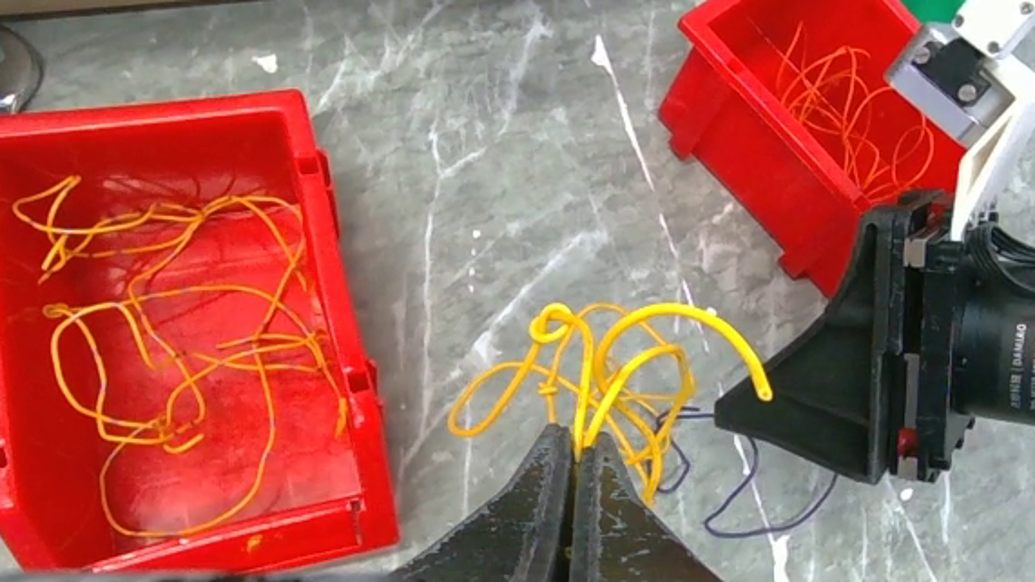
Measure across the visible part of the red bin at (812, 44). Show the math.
True size ≈ 13.0 cm
Edges: (724, 184), (914, 20)
Size in the image = √((914 - 724)² + (184 - 20)²) = 251 px
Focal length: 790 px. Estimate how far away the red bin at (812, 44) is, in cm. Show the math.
Distance = focal length × true size / size in the image = 790 × 13.0 / 251 = 40.9 cm
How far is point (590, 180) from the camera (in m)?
0.421
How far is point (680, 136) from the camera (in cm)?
42.6
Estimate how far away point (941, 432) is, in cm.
26.5
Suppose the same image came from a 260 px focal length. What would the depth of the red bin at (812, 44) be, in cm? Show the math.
Distance = focal length × true size / size in the image = 260 × 13.0 / 251 = 13.5 cm
